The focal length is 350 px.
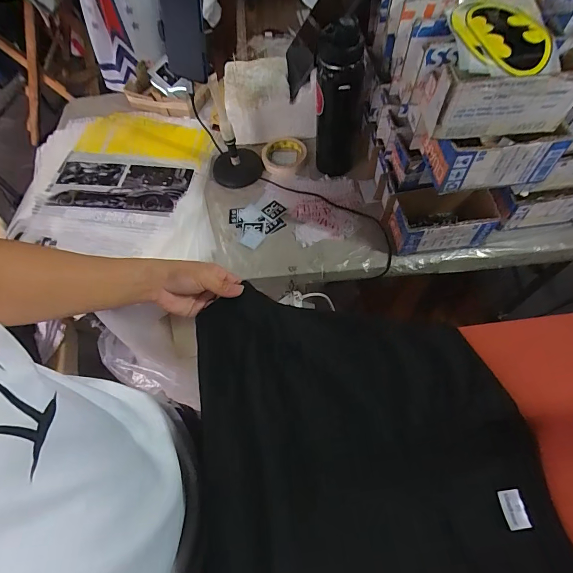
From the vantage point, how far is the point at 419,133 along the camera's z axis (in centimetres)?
50.9

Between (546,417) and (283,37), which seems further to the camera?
(283,37)

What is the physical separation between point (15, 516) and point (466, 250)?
681 mm

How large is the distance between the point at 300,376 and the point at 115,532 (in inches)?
10.20

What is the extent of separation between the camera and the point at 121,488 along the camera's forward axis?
281 millimetres

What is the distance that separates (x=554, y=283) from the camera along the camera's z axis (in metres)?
0.916

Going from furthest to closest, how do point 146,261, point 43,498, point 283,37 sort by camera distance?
point 283,37, point 146,261, point 43,498

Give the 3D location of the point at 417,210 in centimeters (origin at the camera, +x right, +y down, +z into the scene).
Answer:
(24.1, -14.1, 65.1)

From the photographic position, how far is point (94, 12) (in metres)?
1.266

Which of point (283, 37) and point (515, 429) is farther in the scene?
point (283, 37)

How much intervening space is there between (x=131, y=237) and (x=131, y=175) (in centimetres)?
17.8

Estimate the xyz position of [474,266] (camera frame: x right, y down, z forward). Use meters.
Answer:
(0.352, -0.036, 0.661)

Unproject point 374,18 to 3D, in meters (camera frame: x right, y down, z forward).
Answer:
(0.166, -0.509, 0.672)

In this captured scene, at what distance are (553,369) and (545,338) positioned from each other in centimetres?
3.5

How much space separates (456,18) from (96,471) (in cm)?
57.6

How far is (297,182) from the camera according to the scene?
2.461ft

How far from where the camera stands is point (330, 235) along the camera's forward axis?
26.78 inches

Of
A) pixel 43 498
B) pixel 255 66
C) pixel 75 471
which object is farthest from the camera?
pixel 255 66

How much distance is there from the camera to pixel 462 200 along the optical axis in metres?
0.651

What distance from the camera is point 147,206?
2.408 feet

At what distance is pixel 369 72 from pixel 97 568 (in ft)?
2.556

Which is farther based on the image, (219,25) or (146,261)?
(219,25)

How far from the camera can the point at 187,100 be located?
82.5 cm
